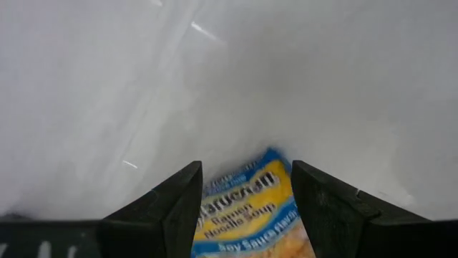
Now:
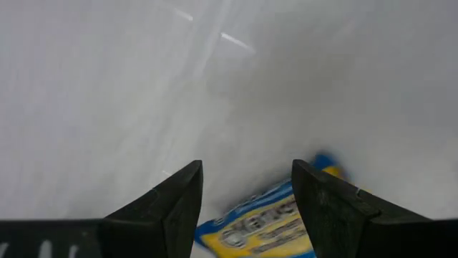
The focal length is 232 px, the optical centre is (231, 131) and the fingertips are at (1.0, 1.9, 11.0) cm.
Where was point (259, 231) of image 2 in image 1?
[213, 217]
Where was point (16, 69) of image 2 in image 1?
out of view
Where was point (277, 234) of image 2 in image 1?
[228, 219]
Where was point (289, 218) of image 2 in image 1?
[237, 205]
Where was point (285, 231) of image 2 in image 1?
[236, 216]
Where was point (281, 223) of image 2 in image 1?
[231, 209]
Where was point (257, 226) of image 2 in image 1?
[211, 212]
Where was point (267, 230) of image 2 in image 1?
[220, 215]
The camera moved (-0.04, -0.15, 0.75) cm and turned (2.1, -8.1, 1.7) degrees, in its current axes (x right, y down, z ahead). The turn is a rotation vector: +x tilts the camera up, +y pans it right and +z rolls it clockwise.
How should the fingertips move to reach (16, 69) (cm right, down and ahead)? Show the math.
Same point in image 1: out of view, so can't triangulate
Estimated depth ≈ 20.0 cm
Right of the camera ≈ -18.8 cm
Down from the camera ≈ -5.3 cm
Offset = (right, down, depth) − fingertips = (-18.8, -5.3, 20.0) − (1.0, 1.9, 11.0) = (-19.8, -7.2, 9.0) cm
Between the fingers? no
